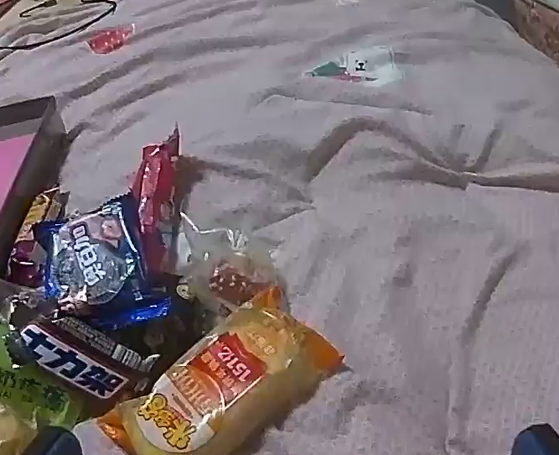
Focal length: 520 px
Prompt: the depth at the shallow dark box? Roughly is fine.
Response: ~36 cm

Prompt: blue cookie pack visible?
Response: yes

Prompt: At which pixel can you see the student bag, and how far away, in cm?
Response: I can't see the student bag here.

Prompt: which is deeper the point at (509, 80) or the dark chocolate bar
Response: the point at (509, 80)

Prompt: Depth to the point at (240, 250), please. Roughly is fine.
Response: ~25 cm

